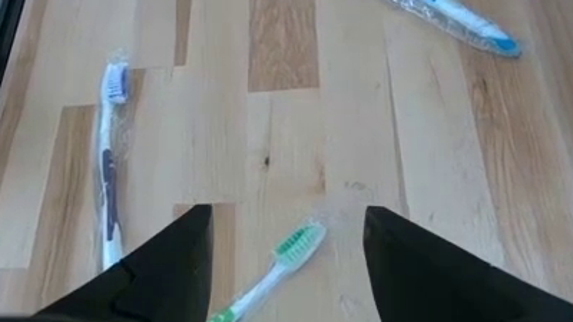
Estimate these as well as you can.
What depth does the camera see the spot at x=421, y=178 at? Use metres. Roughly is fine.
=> about 0.27 m
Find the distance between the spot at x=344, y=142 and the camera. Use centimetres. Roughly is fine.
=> about 28 cm
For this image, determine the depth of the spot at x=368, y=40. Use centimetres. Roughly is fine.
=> about 31 cm
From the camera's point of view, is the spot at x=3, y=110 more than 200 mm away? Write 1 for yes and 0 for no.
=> 1
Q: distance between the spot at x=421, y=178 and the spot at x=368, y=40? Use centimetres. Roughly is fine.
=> about 10 cm
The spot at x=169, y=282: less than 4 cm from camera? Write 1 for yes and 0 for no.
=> 0
